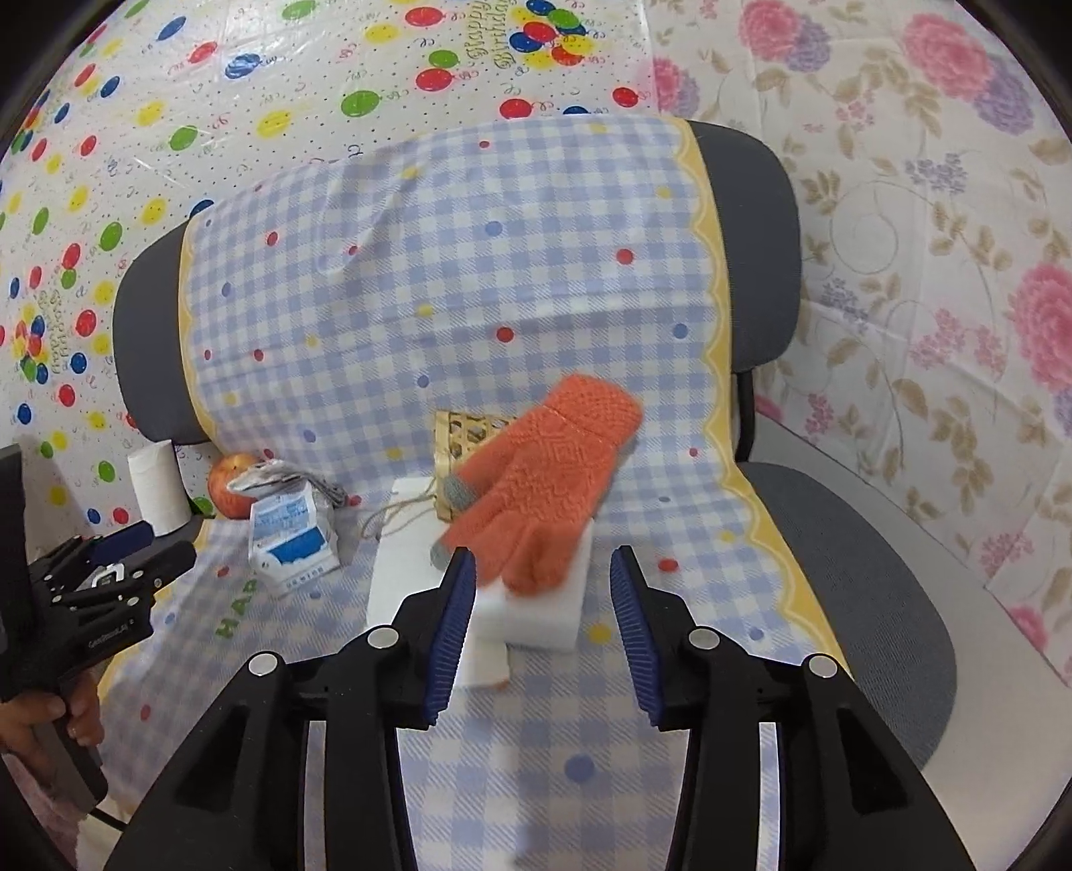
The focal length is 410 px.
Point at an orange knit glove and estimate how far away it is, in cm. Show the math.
Pixel: (543, 482)
Opposite edges: (475, 451), (598, 509)
Size in pixels = √((598 - 475)² + (509 - 451)²) = 136 px
Real size ≈ 9.4 cm
Distance = focal length × real size / size in pixels = 410 × 9.4 / 136 = 28.3 cm
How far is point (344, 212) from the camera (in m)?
0.297
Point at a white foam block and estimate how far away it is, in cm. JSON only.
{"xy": [536, 613], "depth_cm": 22.1}
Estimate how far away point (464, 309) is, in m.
0.343
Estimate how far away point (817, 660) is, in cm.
6.2
